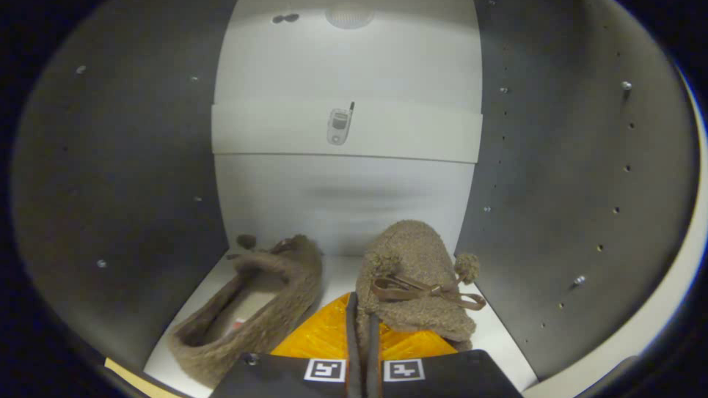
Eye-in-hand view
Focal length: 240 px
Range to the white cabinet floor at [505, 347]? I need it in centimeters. The camera is 15.1 cm from the white cabinet floor at [505, 347].
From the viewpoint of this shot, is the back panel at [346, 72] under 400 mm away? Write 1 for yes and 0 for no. 1
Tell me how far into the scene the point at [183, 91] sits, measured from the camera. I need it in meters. It's about 0.182 m away.
